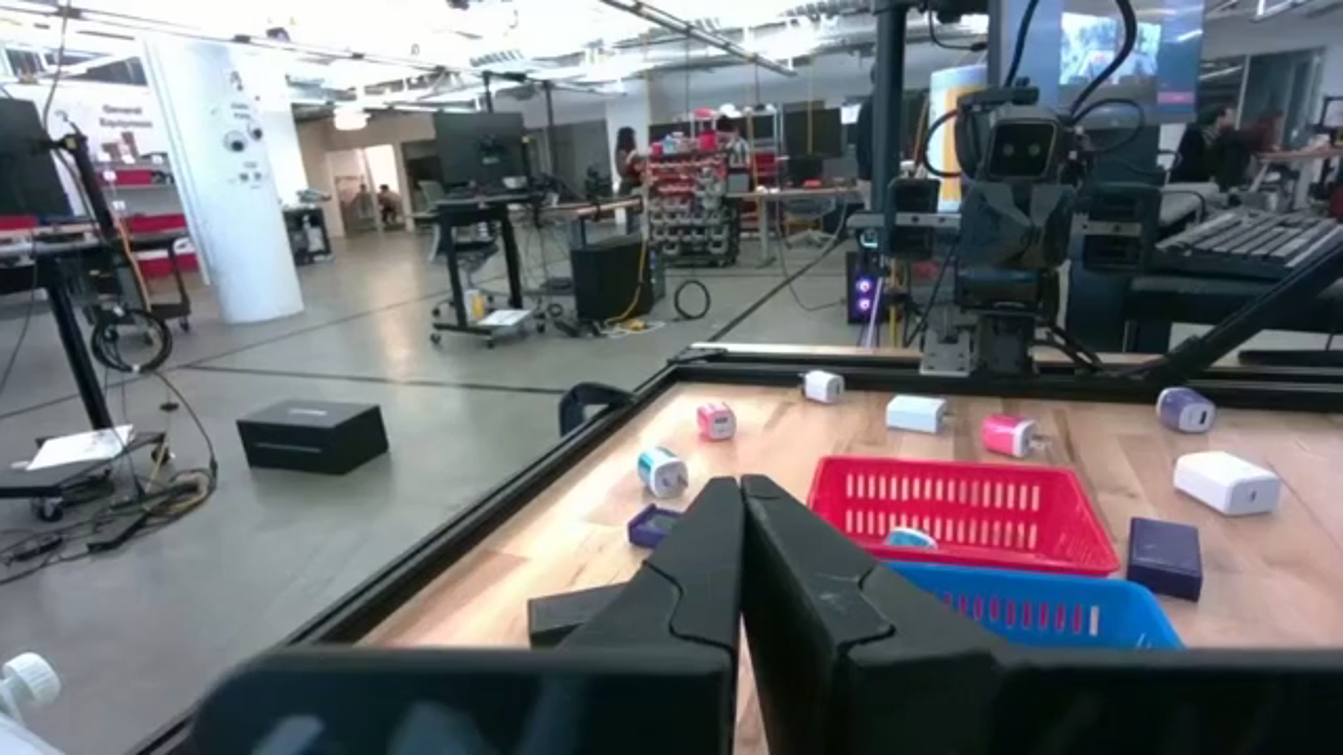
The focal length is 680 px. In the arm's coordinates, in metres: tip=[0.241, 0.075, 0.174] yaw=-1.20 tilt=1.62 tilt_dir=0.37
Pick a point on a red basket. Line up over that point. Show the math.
Red basket: at (1004, 514)
Spot straight below the gripper: below the picture
Offset right in the picture ≈ 0.180 m
Offset up in the picture ≈ 0.287 m
Picture right, in the arm's axes = (cos(yaw), sin(yaw)) = (cos(-1.20), sin(-1.20)) = (0.362, -0.932)
Picture up, in the arm's axes = (-sin(yaw), cos(yaw)) = (0.932, 0.362)
Move = offset right * picture right + offset up * picture up = 0.180 * (0.362, -0.932) + 0.287 * (0.932, 0.362) = (0.333, -0.064) m
New position = tip + move = (0.241, 0.075) + (0.333, -0.064) = (0.574, 0.011) m
Length of the move = sqrt(0.333^2 + (-0.064)^2) = 0.339 m
Lined up already (within 0.02 m)? 0.339 >= 0.02, so no
